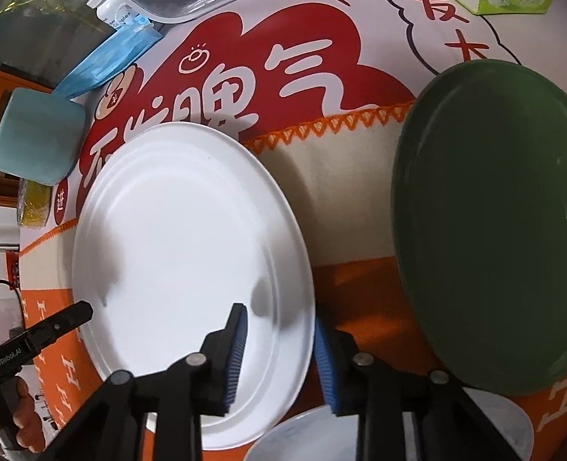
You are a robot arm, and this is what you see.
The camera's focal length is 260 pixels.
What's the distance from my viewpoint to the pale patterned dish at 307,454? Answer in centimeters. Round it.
About 11 cm.
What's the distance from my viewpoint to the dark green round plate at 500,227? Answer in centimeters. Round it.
About 9 cm.
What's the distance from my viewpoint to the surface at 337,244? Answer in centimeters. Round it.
About 13 cm.
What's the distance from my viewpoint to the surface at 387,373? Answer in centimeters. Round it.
About 7 cm.
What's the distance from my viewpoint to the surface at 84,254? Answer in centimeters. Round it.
About 19 cm.
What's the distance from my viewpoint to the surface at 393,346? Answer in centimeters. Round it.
About 11 cm.
